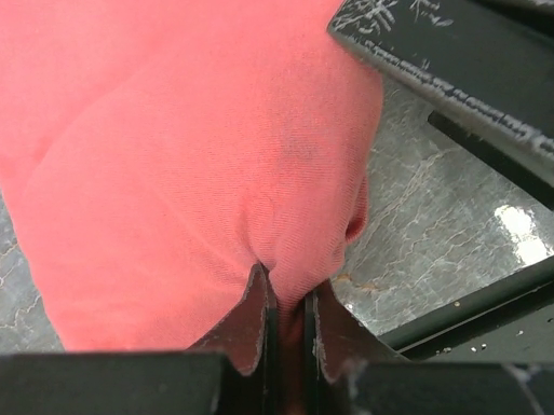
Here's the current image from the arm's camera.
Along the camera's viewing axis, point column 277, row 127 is 5 inches out.
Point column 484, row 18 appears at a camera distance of 4 inches.
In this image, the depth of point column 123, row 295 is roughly 9 inches.
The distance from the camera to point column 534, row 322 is 8 inches.
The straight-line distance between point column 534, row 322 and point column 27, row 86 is 11 inches.
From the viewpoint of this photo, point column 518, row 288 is 9 inches away.
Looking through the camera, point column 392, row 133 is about 9 inches away.
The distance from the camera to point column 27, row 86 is 9 inches.
